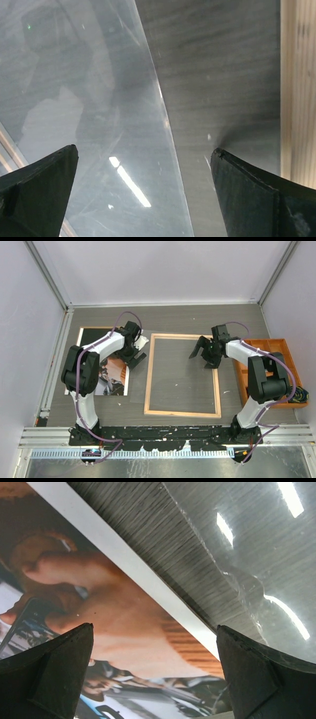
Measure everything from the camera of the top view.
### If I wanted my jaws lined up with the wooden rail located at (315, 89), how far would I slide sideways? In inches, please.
3.2 inches right.

